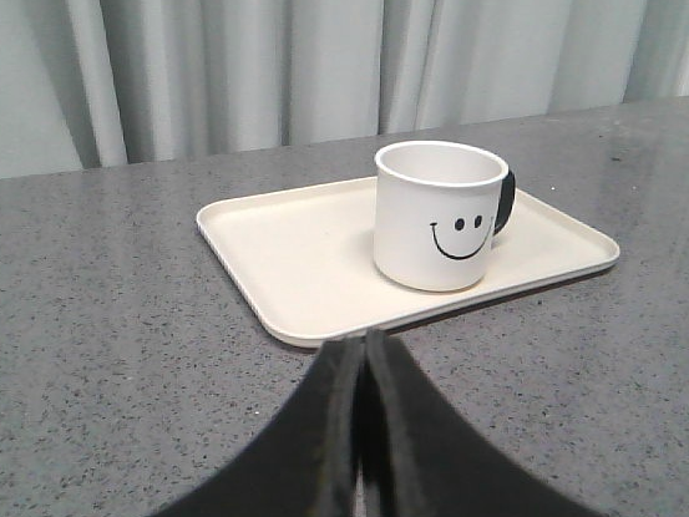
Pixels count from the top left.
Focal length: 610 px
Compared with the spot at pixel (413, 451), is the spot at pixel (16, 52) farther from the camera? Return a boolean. true
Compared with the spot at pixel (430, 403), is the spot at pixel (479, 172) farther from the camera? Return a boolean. true
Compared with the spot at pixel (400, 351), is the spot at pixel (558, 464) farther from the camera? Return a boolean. true
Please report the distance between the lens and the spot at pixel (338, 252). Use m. about 0.486 metres
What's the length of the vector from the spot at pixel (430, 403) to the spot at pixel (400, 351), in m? about 0.022 metres
